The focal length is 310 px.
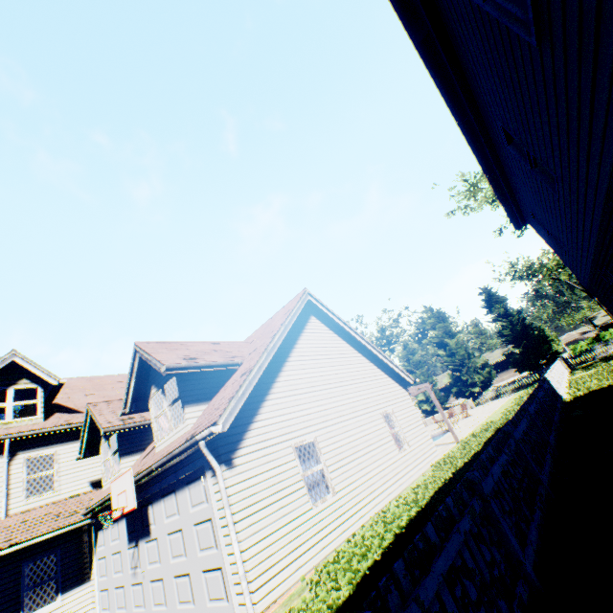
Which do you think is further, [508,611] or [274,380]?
[274,380]

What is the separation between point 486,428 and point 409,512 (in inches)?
454

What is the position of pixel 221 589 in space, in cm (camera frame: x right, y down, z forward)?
(-178, 596, 645)

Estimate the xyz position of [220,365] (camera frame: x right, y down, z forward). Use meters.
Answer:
(-2.55, 1.75, 9.11)

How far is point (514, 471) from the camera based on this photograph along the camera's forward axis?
195 inches

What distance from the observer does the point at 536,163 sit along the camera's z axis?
229 inches

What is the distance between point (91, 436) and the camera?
12.4 metres

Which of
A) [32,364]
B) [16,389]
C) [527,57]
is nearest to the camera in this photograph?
[527,57]

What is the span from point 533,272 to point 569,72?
199ft

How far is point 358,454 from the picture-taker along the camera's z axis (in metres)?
9.83

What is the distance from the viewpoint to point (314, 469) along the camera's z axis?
8352 millimetres

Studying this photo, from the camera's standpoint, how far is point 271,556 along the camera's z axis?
6.33m

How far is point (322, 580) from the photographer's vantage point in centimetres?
572

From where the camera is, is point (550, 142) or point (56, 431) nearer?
point (550, 142)

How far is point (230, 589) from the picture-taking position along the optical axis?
6270mm

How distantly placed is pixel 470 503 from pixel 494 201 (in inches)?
1393

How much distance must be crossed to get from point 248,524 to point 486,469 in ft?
15.9

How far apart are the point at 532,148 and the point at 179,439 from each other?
9886mm

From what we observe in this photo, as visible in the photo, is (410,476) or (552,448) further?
(410,476)

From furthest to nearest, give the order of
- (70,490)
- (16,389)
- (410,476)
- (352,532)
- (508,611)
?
(16,389)
(70,490)
(410,476)
(352,532)
(508,611)

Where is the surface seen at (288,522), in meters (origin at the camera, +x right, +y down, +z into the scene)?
(-0.40, 4.92, 6.99)

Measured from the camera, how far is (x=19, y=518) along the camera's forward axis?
10.7 m

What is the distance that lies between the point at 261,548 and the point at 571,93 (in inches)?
334
